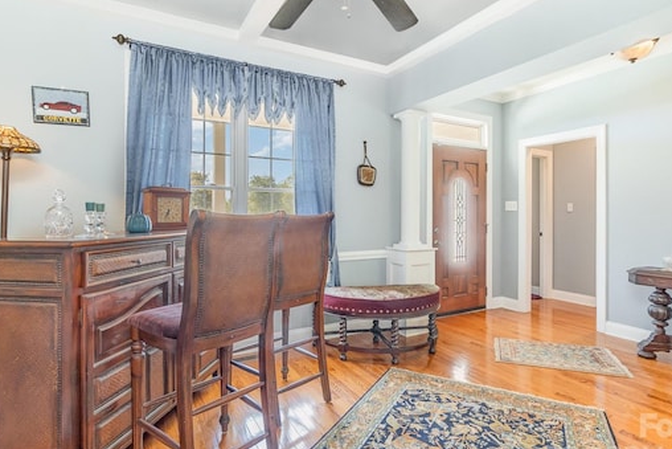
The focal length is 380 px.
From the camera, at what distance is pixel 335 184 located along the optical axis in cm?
373

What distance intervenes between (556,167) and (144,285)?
17.8ft

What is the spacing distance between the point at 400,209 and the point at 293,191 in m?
1.22

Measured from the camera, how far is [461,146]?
4.54 metres

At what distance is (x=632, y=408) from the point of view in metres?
2.28

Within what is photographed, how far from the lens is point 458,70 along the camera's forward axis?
3.08m

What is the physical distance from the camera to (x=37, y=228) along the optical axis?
2.63m

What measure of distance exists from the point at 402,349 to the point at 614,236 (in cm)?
247

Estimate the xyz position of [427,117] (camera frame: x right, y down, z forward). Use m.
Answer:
(1.03, -1.21, 4.14)

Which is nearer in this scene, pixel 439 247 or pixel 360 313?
pixel 360 313

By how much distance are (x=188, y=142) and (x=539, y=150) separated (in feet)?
15.2

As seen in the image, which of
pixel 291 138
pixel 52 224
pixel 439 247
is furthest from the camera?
pixel 439 247

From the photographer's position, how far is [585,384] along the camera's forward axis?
8.55 ft

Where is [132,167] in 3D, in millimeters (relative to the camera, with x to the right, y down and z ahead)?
(-1458, -417, 2785)

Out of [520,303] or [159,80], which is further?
[520,303]

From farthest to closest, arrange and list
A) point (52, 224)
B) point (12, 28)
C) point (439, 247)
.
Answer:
point (439, 247) > point (12, 28) > point (52, 224)

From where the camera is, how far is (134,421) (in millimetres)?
1824

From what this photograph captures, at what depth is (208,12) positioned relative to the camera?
288cm

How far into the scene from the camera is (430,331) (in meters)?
3.30

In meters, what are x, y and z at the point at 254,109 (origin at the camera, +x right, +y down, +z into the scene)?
(-0.70, -1.00, 3.27)

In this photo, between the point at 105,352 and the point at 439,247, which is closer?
the point at 105,352

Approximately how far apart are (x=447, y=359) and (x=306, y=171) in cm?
203

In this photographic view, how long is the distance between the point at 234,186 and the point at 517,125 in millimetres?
3546
